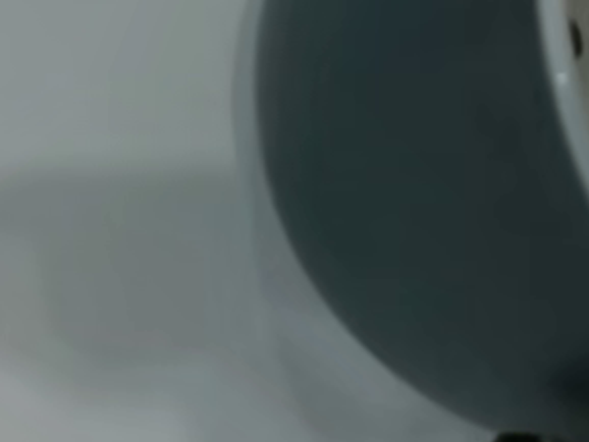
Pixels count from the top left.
Seen from the camera, the point at <245, 351> lies at a depth of 182 millimeters.
The range from the camera to the point at <182, 418> is 181 millimeters.
Measured from the camera, the point at <196, 145> is 180 millimeters away.
The distance from the camera to the point at <294, 375> is 184 millimeters.
The depth of the point at <56, 135> is 176 millimeters.
The point at <237, 341> sits 182 millimeters from the camera.
